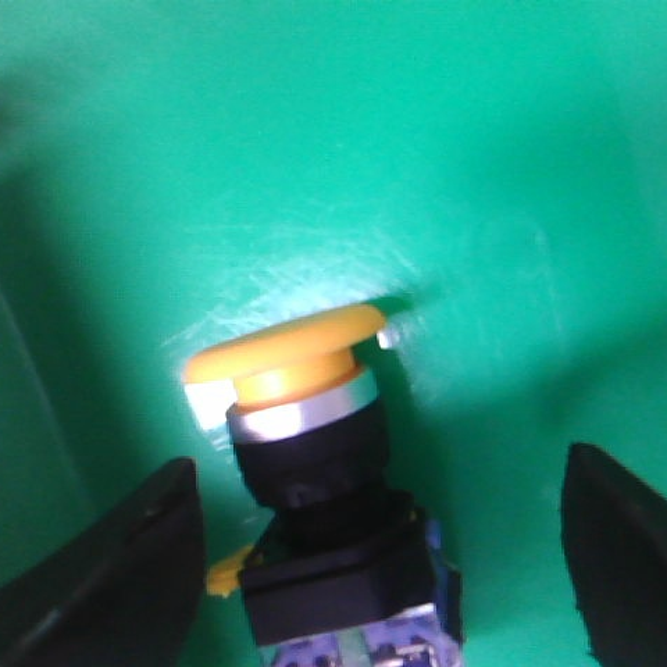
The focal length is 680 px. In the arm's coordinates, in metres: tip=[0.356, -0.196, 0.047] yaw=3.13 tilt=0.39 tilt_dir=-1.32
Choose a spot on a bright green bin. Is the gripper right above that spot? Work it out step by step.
Bright green bin: at (577, 188)
Spot straight below the gripper: (402, 481)
Gap right in the picture ≈ 0.037 m
Gap up in the picture ≈ 0.059 m
Picture right, in the arm's axes = (cos(yaw), sin(yaw)) = (cos(3.13), sin(3.13)) = (-1.000, 0.012)
Picture up, in the arm's axes = (-sin(yaw), cos(yaw)) = (-0.012, -1.000)
Move = gap right * picture right + gap up * picture up = 0.037 * (-1.000, 0.012) + 0.059 * (-0.012, -1.000) = (-0.038, -0.059) m
Target = tip + move = (0.356, -0.196) + (-0.038, -0.059) = (0.318, -0.255) m
Length of the move = sqrt((-0.038)^2 + (-0.059)^2) = 0.070 m
Lined up (within 0.02 m)? 0.070 >= 0.02, so no
